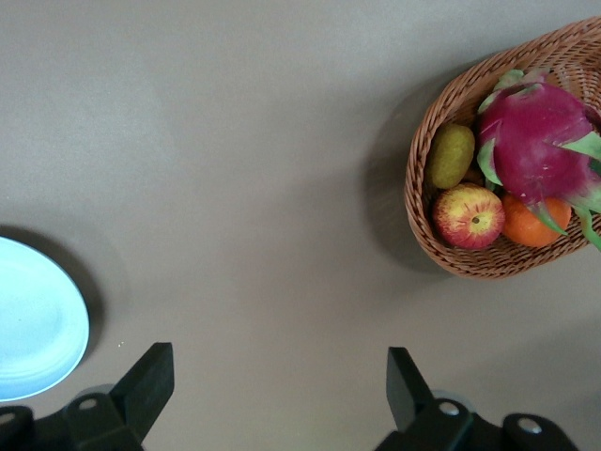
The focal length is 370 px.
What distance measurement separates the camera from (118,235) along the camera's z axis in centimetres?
40.1

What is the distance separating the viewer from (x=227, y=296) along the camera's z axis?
44.4cm

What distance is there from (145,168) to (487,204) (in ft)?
1.186

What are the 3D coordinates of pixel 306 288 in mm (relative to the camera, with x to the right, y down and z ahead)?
(4, 75, 459)

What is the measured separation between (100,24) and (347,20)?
0.242 meters

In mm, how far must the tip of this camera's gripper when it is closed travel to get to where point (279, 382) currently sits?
361

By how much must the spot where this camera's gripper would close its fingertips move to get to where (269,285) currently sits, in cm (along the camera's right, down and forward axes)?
(-3.1, 0.6, 28.5)

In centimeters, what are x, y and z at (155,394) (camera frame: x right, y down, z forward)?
(-5.4, 6.0, 13.3)

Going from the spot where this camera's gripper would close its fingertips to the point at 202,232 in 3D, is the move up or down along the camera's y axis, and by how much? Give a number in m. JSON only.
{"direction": "up", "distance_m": 0.059}

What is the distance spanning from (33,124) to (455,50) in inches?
17.69

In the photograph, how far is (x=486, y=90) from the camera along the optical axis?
0.380m

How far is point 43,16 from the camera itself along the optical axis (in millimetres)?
333

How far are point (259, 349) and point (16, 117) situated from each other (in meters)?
0.367

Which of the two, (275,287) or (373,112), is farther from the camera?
(275,287)

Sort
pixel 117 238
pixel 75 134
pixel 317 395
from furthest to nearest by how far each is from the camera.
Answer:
pixel 317 395 → pixel 117 238 → pixel 75 134

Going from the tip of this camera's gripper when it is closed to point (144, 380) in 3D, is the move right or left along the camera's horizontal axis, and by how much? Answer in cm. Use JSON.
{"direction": "left", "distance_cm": 4.4}

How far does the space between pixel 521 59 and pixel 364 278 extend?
290mm

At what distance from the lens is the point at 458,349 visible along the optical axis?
0.529 metres

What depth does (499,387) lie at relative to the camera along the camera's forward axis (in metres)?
0.564

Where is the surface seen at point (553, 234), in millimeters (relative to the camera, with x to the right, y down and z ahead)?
(278, 5, 400)

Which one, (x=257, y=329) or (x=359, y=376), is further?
(x=359, y=376)

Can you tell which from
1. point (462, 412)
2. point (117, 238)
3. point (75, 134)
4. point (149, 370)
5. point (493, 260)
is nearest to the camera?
point (462, 412)

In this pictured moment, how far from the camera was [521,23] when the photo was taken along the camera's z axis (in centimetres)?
40.5

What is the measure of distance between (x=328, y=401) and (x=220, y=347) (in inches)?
7.05

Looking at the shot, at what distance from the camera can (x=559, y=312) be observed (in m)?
0.540

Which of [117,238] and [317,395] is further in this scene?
[317,395]

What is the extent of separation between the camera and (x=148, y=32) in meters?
0.350
